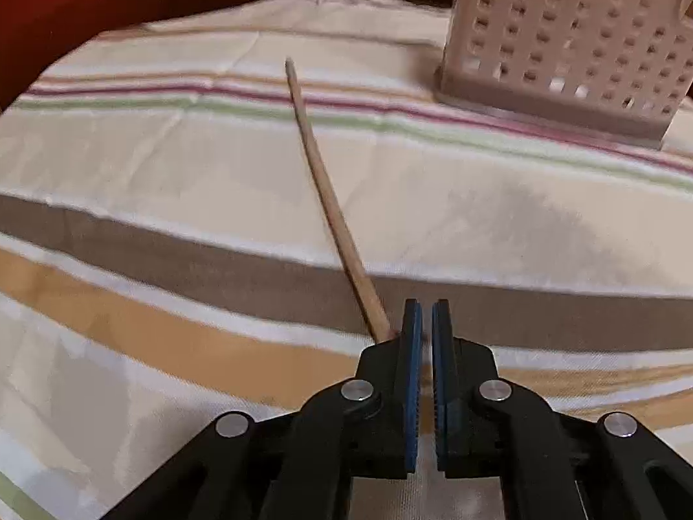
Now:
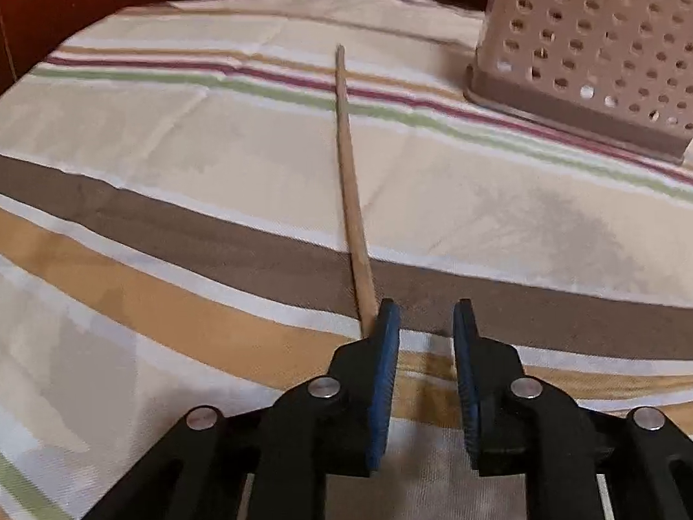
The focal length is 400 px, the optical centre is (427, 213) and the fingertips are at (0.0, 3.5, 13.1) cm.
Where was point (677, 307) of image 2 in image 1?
[659, 296]
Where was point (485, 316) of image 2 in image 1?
[460, 320]
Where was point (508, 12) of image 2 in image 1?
[471, 10]
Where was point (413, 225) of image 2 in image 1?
[384, 234]
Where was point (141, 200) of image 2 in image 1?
[123, 227]
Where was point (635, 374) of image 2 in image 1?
[616, 368]
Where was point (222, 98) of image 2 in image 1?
[197, 119]
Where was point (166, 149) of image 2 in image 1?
[145, 175]
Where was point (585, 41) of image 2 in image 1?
[552, 33]
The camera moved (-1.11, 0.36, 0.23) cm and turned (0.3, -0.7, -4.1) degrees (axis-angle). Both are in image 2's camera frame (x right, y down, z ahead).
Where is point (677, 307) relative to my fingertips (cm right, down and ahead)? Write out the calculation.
In image 1: (659, 296)
Lens distortion: too large to triangulate
Depth by eye: about 16.8 cm
Right of the camera: about 12.6 cm
Down from the camera: about 4.7 cm
Offset = (right, down, depth) - fingertips = (12.6, 4.7, 16.8) - (0.0, 3.5, 13.1) = (12.6, 1.2, 3.7) cm
If I closed now, would that point be between the fingertips? no
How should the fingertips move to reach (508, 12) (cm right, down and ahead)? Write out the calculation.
In image 1: (471, 10)
Lens distortion: too large to triangulate
Depth by eye: about 21.3 cm
Right of the camera: about 4.9 cm
Down from the camera: about -11.9 cm
Offset = (right, down, depth) - fingertips = (4.9, -11.9, 21.3) - (0.0, 3.5, 13.1) = (4.9, -15.4, 8.2) cm
If I closed now, would that point be between the fingertips? no
